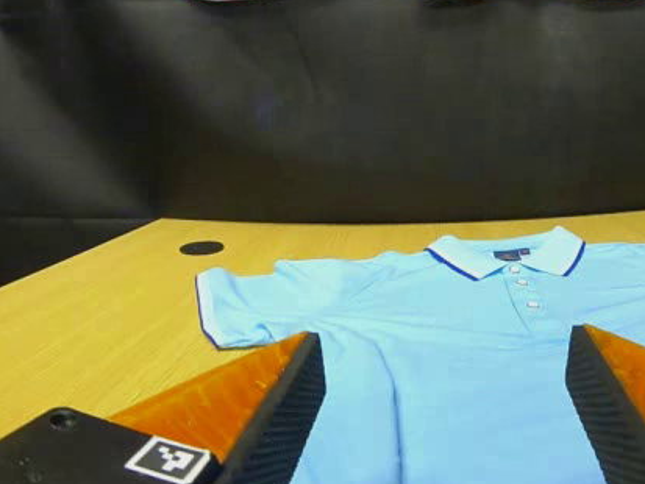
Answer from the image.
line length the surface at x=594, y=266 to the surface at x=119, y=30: 26.7 inches
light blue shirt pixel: x=464, y=369
